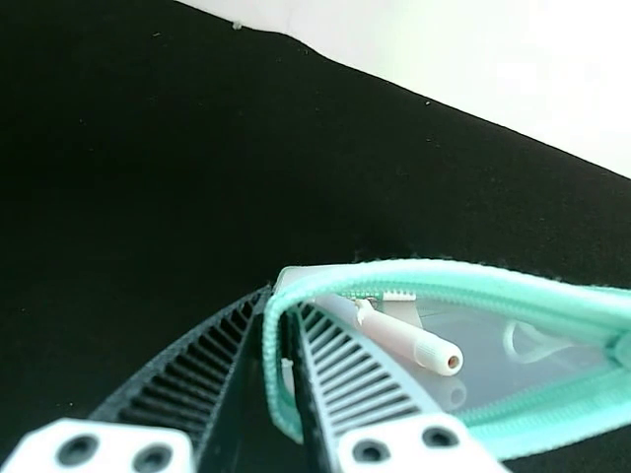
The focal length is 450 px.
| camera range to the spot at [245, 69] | 12.1 in. |
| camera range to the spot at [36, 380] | 9.4 in. |
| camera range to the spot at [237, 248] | 10.8 in. |
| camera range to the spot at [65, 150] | 10.6 in. |
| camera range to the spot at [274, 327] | 4.9 in. |
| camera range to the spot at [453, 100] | 13.0 in. |
